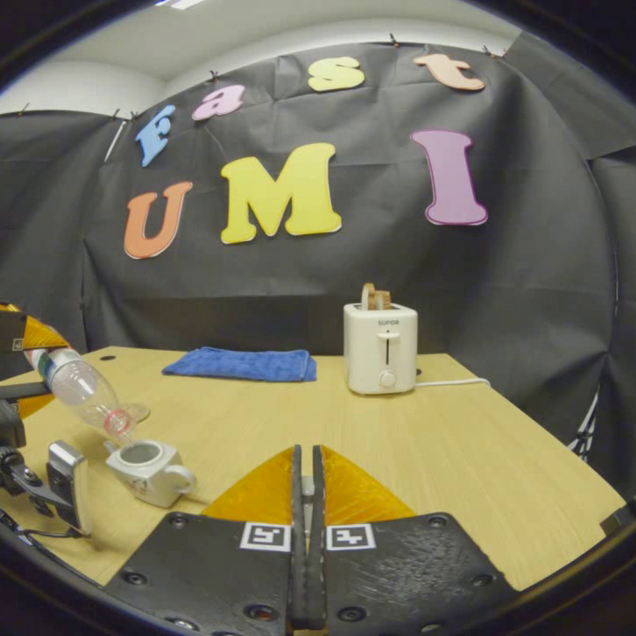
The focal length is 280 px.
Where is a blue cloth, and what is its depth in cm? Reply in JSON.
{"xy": [215, 363], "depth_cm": 61.7}
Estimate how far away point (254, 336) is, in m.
0.771
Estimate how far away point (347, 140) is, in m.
0.613
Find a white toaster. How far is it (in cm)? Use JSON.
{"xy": [381, 329], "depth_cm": 44.9}
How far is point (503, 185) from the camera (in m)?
0.474
